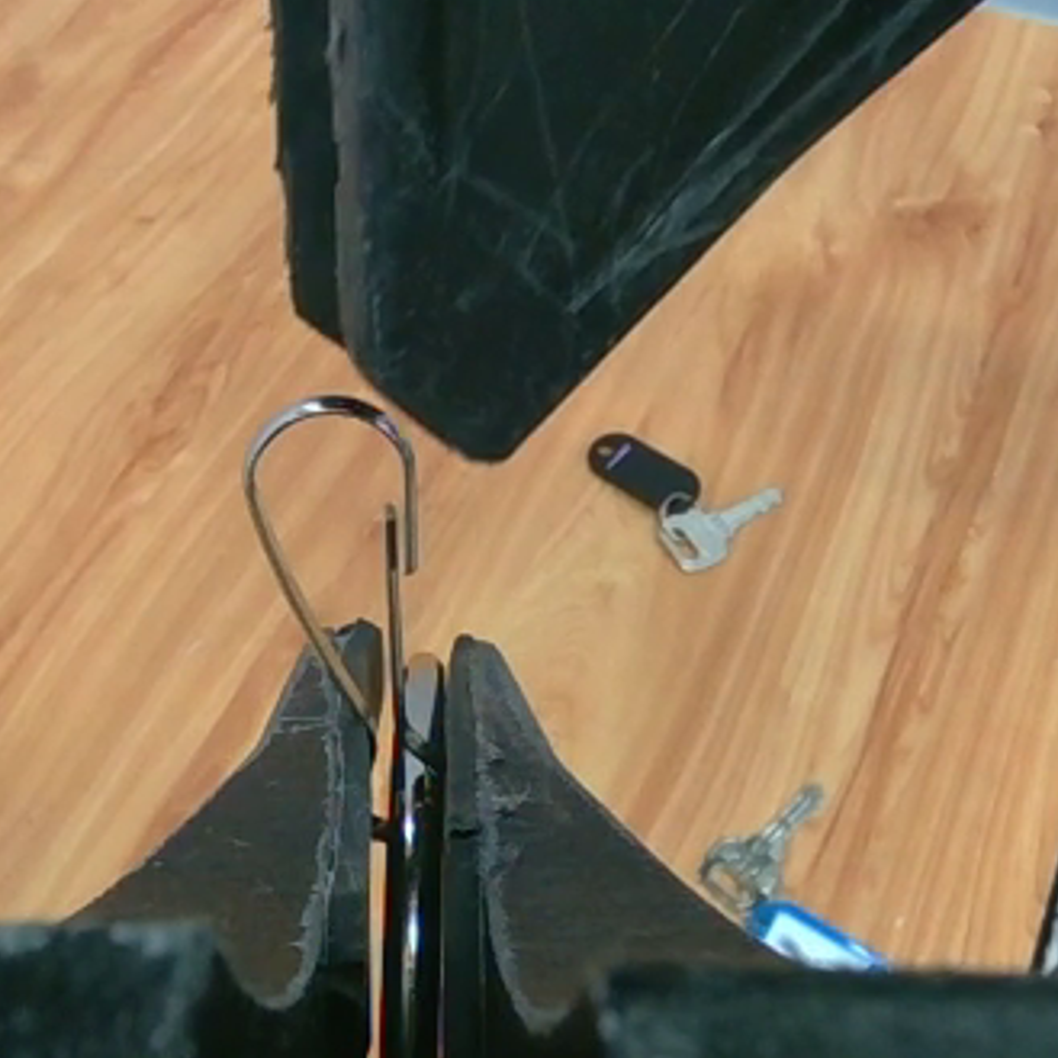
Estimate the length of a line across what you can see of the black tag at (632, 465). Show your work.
Actual span: about 4.4 cm
Endpoints: (596, 444), (692, 502)
Apparent span = sqrt((692 - 596)^2 + (502 - 444)^2) = 112 px
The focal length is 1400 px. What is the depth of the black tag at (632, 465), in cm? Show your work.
Depth = focal length * actual span / apparent span = 1400 * 4.4 / 112 = 55.0 cm
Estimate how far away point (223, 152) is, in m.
0.669
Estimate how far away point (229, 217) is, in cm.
64.4
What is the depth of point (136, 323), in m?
0.606
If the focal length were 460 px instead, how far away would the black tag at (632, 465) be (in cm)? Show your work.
Depth = focal length * actual span / apparent span = 460 * 4.4 / 112 = 18.1 cm
